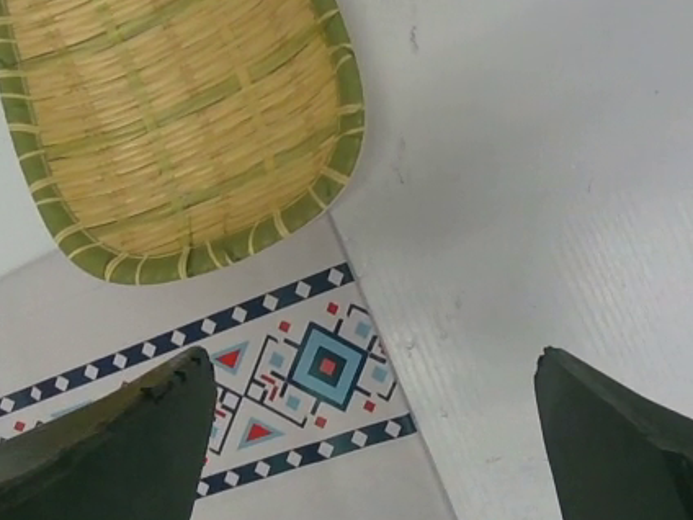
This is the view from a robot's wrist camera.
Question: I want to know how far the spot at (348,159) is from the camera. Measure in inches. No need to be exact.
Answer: 11

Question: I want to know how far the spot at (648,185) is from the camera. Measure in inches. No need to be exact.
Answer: 11

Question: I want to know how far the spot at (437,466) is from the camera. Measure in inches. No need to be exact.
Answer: 12

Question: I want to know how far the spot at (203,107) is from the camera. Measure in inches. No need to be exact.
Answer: 13

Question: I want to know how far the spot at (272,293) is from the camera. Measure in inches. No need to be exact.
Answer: 13

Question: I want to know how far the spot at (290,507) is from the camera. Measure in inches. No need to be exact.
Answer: 13

